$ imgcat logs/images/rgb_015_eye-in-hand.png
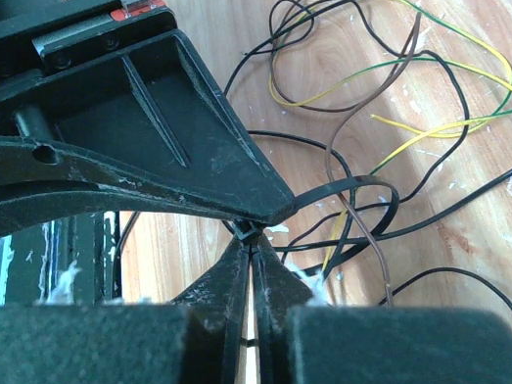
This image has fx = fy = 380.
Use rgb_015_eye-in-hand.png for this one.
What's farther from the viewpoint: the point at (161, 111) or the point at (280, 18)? the point at (280, 18)
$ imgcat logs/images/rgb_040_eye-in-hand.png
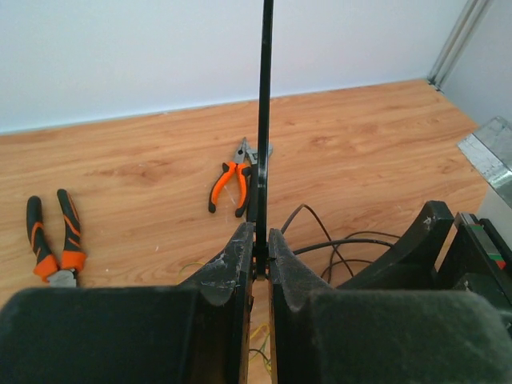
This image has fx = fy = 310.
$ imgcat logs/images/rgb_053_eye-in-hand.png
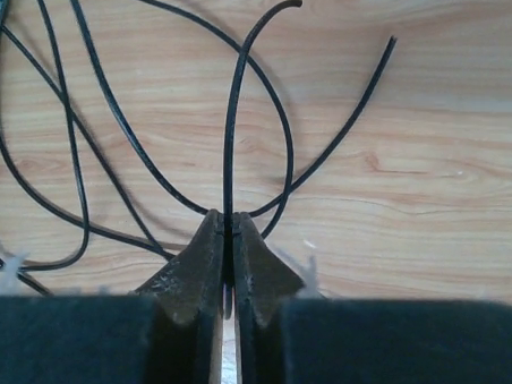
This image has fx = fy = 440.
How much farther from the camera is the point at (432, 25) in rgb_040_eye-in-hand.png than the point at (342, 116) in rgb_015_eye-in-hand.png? 18.2 inches
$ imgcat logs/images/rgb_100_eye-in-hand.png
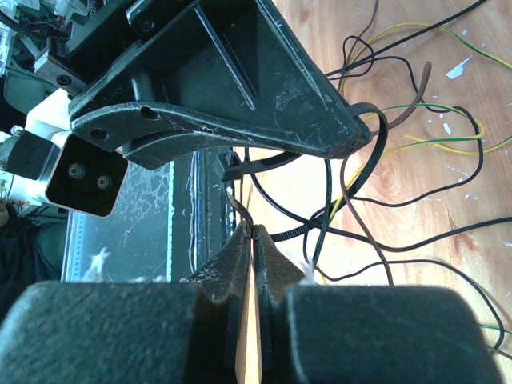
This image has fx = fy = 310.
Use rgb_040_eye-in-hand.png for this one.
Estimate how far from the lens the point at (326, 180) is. approx. 20.4 inches
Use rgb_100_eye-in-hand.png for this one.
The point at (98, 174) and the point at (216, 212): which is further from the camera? the point at (216, 212)
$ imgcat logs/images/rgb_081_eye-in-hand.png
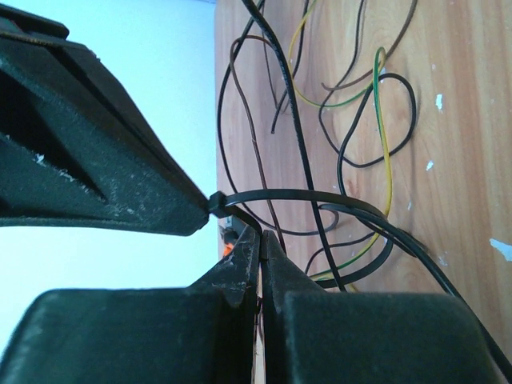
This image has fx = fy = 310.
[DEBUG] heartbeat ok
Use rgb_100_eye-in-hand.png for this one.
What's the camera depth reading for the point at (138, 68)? approx. 5.2 inches
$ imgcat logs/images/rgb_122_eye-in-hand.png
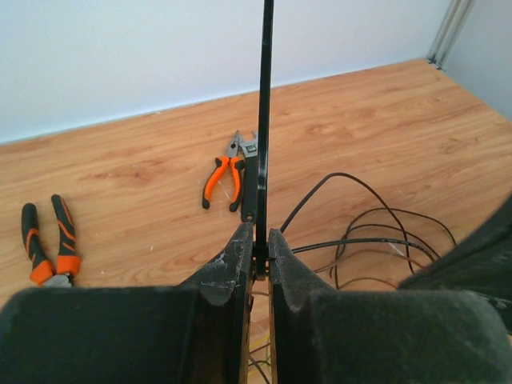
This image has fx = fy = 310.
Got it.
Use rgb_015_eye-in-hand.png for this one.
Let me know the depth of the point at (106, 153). approx. 5.1 inches
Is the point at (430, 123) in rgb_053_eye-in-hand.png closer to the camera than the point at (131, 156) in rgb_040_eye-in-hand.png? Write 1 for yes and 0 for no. 1
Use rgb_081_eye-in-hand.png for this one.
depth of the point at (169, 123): approx. 26.8 inches
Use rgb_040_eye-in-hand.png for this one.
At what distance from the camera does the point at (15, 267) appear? approx. 15.0 inches
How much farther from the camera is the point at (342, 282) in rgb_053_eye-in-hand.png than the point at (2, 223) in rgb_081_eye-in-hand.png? 3.7 inches
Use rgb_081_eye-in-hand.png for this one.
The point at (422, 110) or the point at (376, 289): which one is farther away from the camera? the point at (376, 289)
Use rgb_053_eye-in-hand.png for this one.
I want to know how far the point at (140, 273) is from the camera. approx. 8.9 inches
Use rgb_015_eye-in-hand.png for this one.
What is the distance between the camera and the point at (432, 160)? approx. 7.7 inches
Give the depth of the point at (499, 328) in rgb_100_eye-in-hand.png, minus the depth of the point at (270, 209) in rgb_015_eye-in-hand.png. 2.2 inches
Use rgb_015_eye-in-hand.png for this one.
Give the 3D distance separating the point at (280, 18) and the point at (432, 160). approx. 6.0 inches
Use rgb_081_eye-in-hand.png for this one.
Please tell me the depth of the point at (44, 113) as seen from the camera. approx. 3.9 inches
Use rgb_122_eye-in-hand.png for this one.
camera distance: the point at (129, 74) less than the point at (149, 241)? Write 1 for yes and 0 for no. 0
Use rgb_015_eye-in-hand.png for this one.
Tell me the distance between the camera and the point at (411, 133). approx. 8.1 inches
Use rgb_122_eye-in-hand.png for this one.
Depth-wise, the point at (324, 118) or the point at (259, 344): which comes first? the point at (259, 344)
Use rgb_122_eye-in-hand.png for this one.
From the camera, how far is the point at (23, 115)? approx. 20.9 inches
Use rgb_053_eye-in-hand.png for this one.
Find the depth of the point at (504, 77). approx. 6.8 inches
